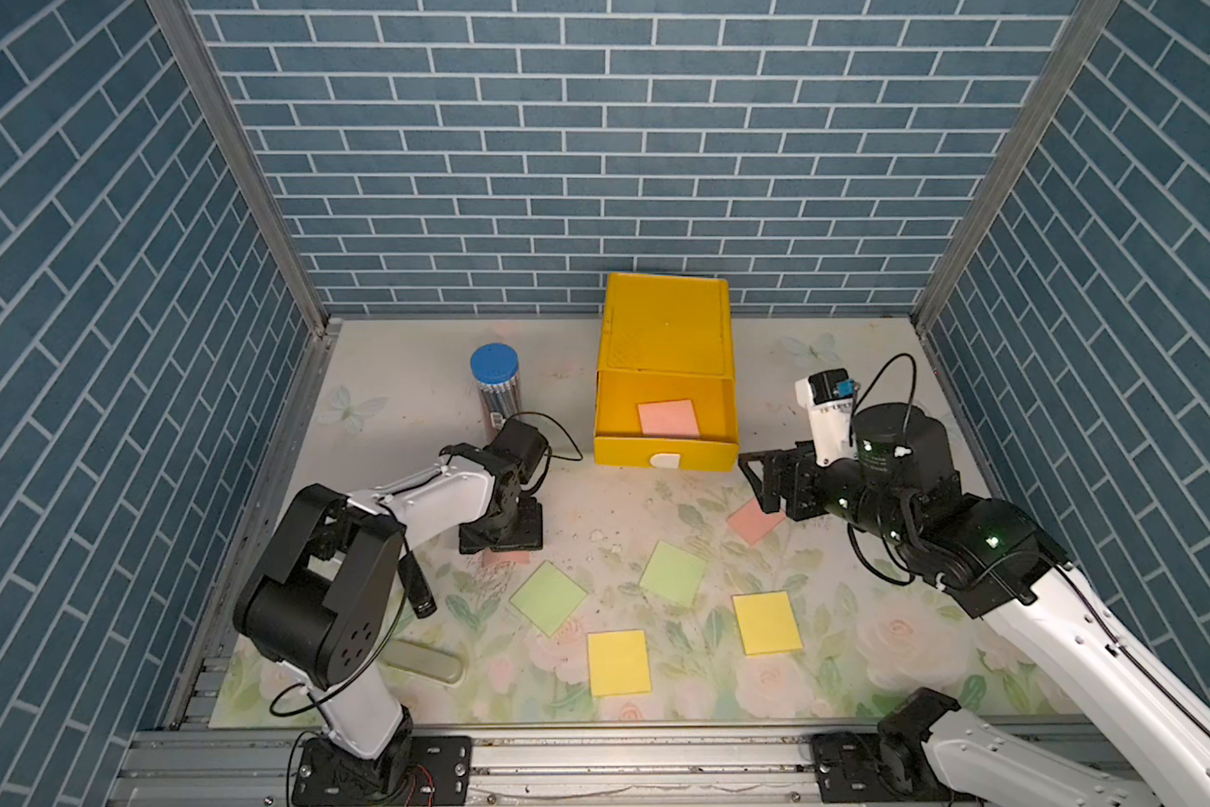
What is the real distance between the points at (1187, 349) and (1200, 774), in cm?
51.3
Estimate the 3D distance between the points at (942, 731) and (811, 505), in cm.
26.7
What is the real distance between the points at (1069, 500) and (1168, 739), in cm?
57.5
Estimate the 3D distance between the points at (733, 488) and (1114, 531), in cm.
49.0
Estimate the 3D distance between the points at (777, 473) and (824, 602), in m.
0.362
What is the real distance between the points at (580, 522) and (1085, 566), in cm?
70.5
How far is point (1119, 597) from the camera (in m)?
0.814
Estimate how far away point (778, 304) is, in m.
1.256
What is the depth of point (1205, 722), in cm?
41.5
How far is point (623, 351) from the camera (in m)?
0.894
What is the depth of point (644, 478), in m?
1.014
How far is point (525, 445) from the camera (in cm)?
78.0
